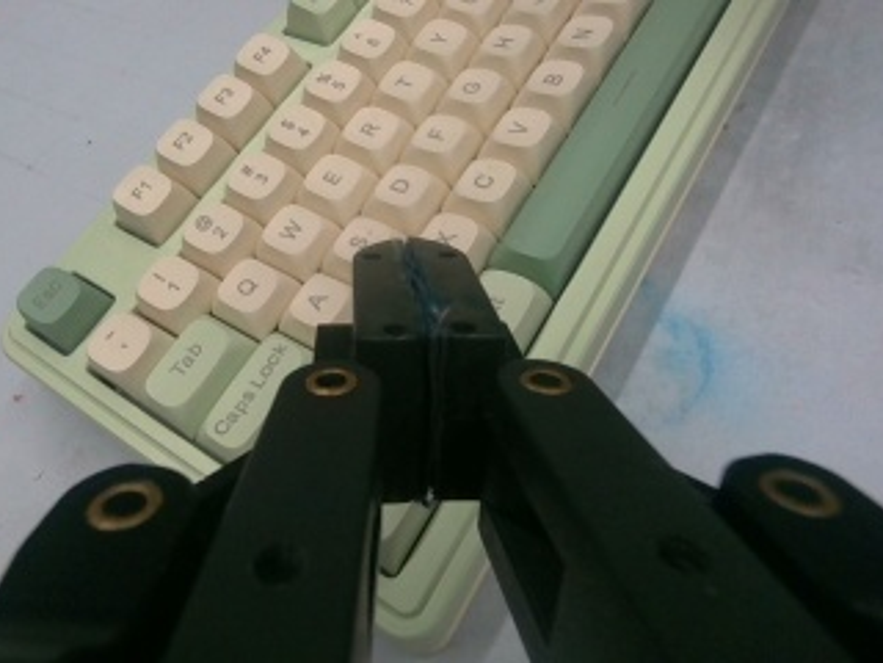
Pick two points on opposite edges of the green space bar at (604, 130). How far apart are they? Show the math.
Real span: about 1.7 cm
Edge pixels: (581, 117), (638, 150)
Span in the image = sqrt((638 - 581)^2 + (150 - 117)^2) = 66 px
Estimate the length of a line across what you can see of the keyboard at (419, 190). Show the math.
Real span: about 19.7 cm
Edge pixels: (15, 304), (730, 104)
Span in the image = sqrt((730 - 15)^2 + (304 - 104)^2) = 742 px
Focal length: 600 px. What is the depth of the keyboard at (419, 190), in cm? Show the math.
Depth = focal length * real span / span in the image = 600 * 19.7 / 742 = 15.9 cm
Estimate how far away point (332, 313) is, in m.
0.140
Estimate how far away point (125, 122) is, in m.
0.249
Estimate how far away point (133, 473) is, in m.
0.066
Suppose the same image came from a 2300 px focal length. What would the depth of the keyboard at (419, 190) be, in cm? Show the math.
Depth = focal length * real span / span in the image = 2300 * 19.7 / 742 = 61.1 cm
